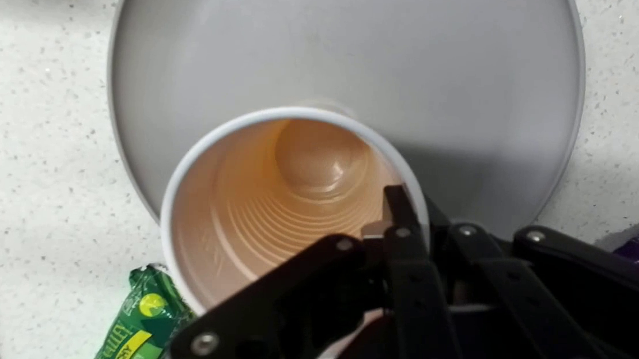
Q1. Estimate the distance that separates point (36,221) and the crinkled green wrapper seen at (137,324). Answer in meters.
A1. 0.093 m

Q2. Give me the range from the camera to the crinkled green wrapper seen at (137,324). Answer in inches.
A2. 10.7 in

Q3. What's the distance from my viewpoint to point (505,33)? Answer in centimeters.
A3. 23.3 cm

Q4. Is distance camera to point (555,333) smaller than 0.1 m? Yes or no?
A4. yes

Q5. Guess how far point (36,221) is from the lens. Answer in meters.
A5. 0.276 m

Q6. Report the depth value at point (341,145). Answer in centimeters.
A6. 24.9 cm

